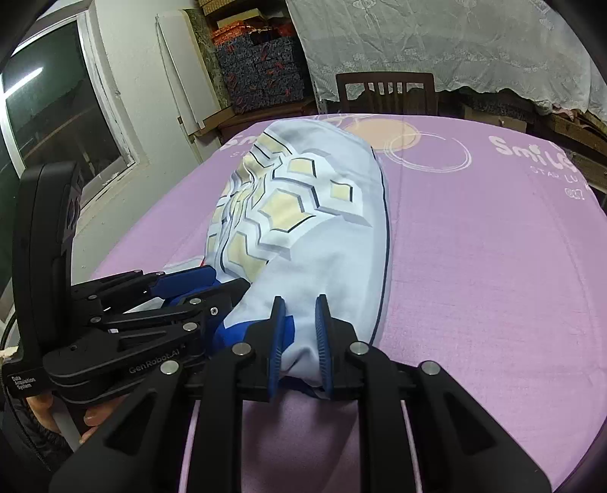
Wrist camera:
Input: Give the 3D distance separating the garment at pixel (304, 212) and the bench at pixel (493, 266). (Unit: inches) A rough figure will do.
Output: 7 inches
Input: What's the depth to the garment at pixel (304, 212)? (Unit: inches) A rough figure will do.
Output: 6 inches
Input: How much distance lies between the spot at pixel (312, 111) and the spot at pixel (326, 84), point to point? (Unit: inches) A rough figure will do.
Output: 9 inches
